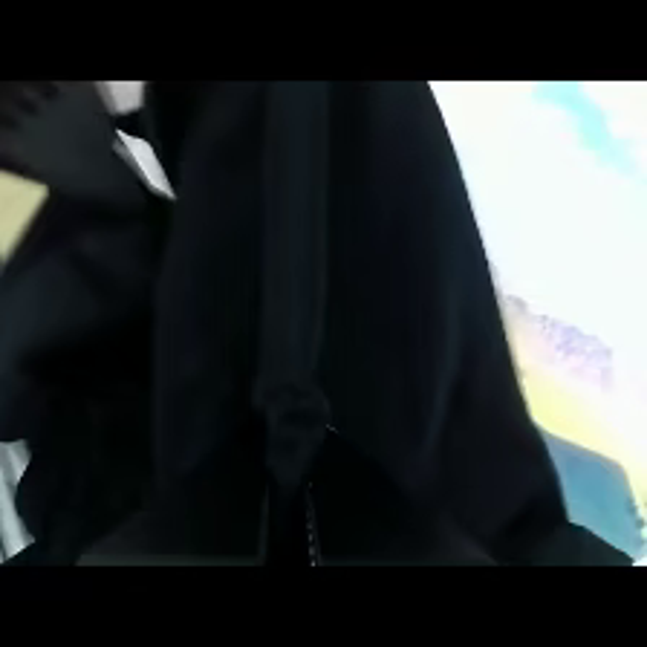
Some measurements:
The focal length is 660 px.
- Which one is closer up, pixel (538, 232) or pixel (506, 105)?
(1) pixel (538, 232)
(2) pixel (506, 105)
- (1)
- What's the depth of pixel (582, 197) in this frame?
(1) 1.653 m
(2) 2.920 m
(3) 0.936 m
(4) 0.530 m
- (4)
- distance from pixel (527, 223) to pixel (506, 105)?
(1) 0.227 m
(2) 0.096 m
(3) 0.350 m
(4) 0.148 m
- (4)
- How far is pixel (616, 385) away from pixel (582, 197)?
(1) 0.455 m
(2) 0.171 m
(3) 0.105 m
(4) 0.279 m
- (2)
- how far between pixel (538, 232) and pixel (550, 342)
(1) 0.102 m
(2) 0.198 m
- (1)
